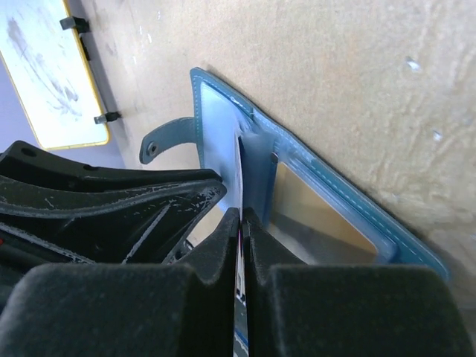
(1) Would the hand remain short of the blue card holder at (236, 139) following a 2 inches forward move along its axis? (yes/no)
Solution: no
(2) Tell me if the tool tip is pointed at the blue card holder at (236, 139) with no more than 0.5 inches of miss. (yes/no)
Solution: no
